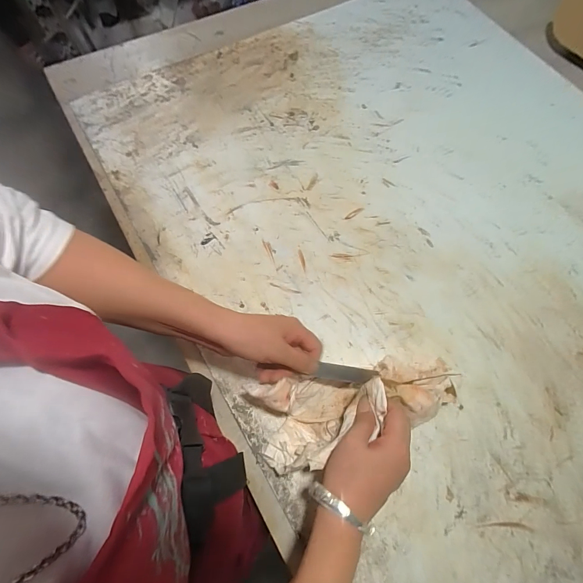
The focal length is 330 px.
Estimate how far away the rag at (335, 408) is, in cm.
36.6
